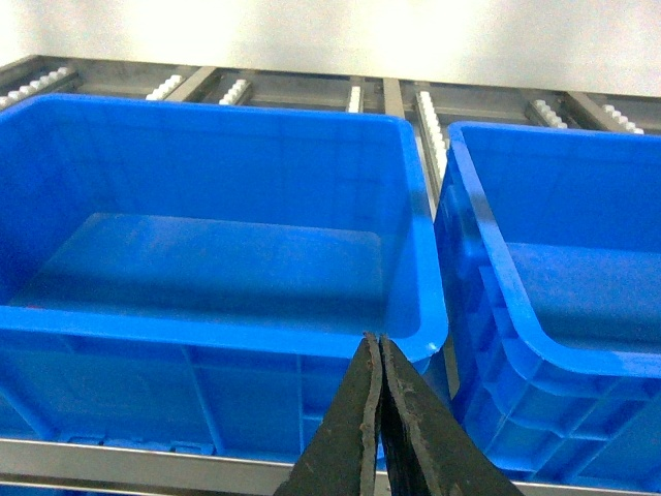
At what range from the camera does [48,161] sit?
0.479 metres

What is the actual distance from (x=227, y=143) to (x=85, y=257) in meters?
0.222

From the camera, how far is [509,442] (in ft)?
0.911

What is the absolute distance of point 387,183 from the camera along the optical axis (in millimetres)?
486

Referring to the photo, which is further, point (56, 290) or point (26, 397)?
point (56, 290)

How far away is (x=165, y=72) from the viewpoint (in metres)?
1.059

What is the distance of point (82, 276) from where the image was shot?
0.479 metres

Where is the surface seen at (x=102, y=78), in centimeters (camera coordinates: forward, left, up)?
(107.6, 60.8, 46.0)

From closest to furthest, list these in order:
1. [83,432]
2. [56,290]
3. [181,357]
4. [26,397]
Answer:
[181,357]
[26,397]
[83,432]
[56,290]

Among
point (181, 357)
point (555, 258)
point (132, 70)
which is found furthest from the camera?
point (132, 70)

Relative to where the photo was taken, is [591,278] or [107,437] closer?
[107,437]

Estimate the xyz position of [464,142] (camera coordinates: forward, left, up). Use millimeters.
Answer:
(424, -129, 116)

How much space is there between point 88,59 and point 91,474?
3.556ft

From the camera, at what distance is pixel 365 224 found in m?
0.543

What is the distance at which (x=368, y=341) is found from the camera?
0.097 metres

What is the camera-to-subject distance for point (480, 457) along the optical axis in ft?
0.211

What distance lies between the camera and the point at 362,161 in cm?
48.8

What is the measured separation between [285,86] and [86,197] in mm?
646

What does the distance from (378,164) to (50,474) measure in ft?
1.413

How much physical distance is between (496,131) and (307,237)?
0.255 meters

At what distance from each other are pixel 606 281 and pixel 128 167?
1.988ft

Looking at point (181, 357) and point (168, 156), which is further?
point (168, 156)

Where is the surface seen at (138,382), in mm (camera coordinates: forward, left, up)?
(259, 124, -80)
